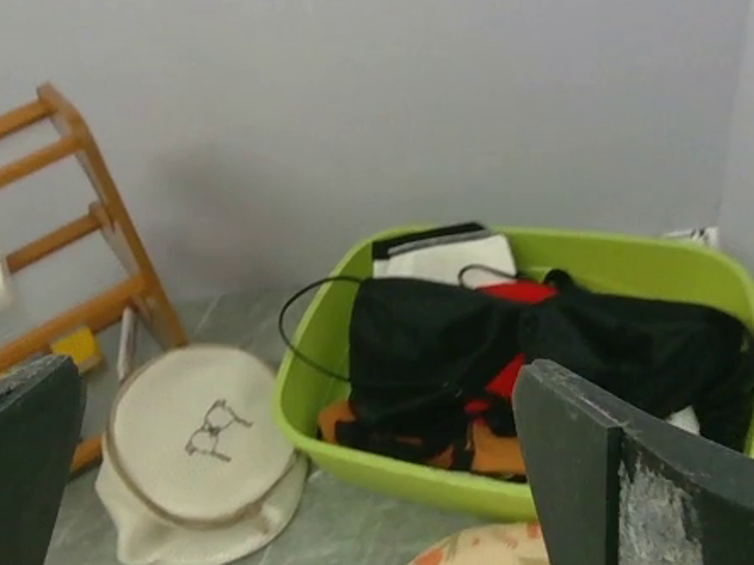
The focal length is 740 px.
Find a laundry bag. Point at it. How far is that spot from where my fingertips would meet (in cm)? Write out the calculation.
Where the fingertips would meet: at (296, 377), depth ~ 14.9 cm
Laundry bag: at (203, 467), depth ~ 59.4 cm
Forward = object depth - fingertip depth = 59.4 - 14.9 = 44.5 cm
Right of the fingertips ~ -9.2 cm
Down from the fingertips ~ 12.8 cm
Distance = sqrt(forward**2 + right**2 + down**2) = sqrt(44.5**2 + (-9.2)**2 + 12.8**2) = 47.2 cm
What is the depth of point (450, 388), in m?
0.57
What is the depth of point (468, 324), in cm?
57.6
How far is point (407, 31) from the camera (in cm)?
64.7
